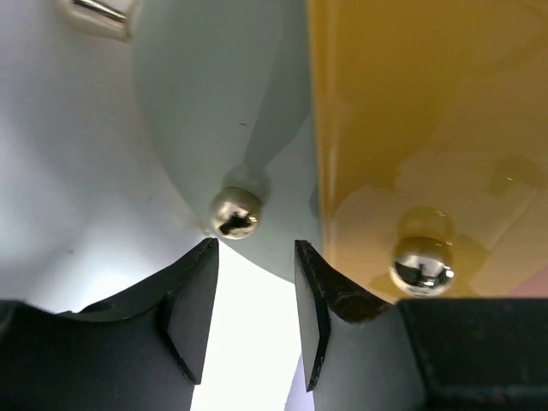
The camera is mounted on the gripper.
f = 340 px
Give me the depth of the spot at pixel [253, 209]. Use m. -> 0.145 meters
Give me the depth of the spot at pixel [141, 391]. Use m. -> 0.067 meters
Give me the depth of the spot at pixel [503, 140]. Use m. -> 0.089 meters
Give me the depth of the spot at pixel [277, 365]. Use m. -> 0.613 meters
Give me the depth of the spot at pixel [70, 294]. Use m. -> 0.147 meters
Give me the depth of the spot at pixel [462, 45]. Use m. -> 0.075 meters
